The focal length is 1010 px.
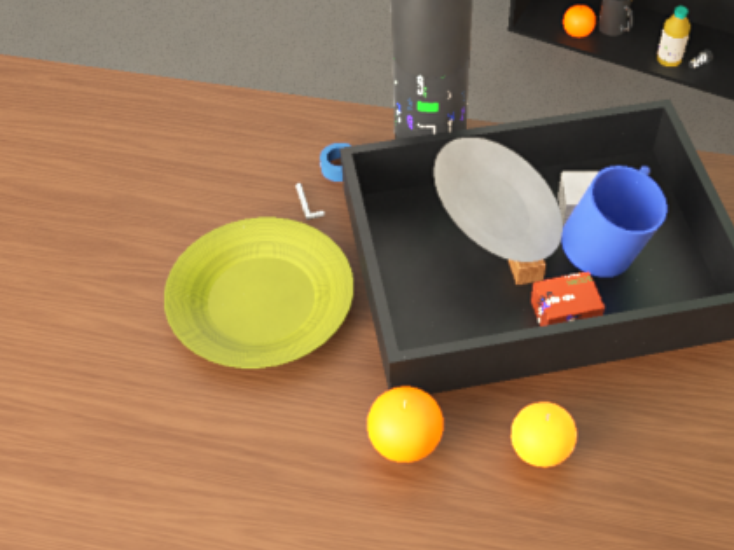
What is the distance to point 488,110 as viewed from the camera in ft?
8.12

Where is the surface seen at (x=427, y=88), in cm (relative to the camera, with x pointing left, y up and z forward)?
(-6.8, 20.8, 113.9)

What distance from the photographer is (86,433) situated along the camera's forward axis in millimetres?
1048

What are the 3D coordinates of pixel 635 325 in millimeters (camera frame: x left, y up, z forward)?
(-275, -52, 1024)

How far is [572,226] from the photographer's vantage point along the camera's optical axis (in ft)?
3.61

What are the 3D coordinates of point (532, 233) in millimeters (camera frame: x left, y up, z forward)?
(-184, 47, 1126)

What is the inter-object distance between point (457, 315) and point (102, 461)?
401 millimetres

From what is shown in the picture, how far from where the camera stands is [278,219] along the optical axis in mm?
1185

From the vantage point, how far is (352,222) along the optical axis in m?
1.18

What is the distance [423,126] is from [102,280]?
40.6cm

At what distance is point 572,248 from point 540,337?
144 millimetres

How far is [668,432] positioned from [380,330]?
0.31 m

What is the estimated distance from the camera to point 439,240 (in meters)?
1.18

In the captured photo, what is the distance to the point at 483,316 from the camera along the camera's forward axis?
3.649 ft

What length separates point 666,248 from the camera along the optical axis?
116.0 cm

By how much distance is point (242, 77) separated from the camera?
257.9cm
